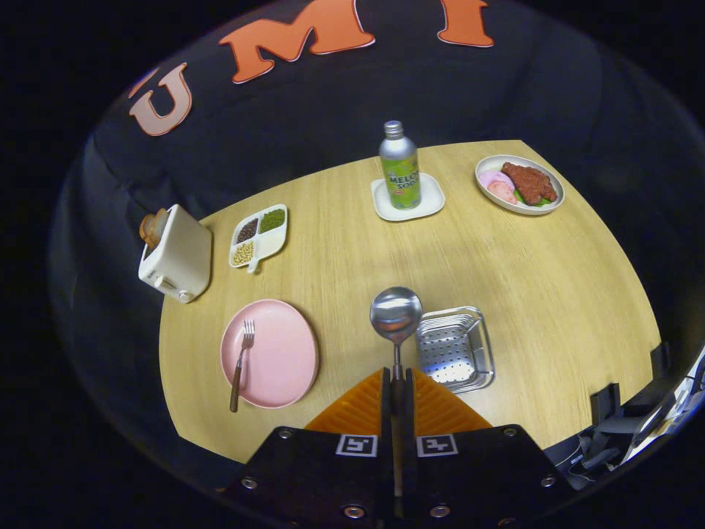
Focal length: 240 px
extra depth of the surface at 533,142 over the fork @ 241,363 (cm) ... 16.2
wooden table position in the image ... 554,294
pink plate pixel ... 280,361
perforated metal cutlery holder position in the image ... 454,348
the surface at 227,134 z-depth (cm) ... 52.5
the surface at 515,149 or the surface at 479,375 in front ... surface at 479,375
